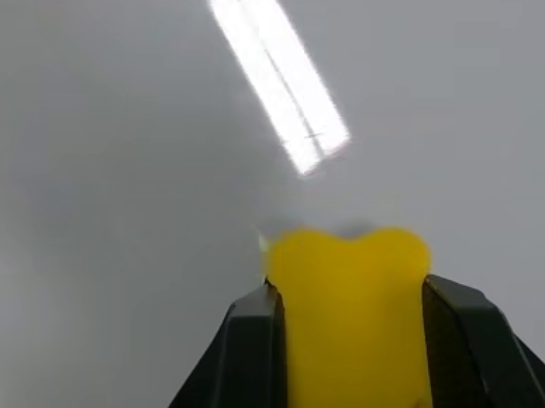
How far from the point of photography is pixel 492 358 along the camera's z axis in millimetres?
68

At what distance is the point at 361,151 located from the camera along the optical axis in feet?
0.391

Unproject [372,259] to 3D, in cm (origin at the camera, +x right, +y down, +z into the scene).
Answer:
(1.8, 1.0, 9.8)

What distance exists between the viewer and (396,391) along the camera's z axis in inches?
3.29

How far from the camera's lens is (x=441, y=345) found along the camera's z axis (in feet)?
0.266

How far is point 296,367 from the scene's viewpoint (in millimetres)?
86

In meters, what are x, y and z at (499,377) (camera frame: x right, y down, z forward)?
(0.027, 0.021, 0.064)

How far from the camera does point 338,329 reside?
0.294 ft

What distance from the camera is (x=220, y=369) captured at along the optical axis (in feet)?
0.230

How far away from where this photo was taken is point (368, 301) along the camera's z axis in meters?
0.093

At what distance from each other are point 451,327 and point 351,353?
0.017 metres

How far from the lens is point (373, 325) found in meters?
0.090

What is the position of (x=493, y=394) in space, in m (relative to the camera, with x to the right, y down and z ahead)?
(0.026, 0.022, 0.062)
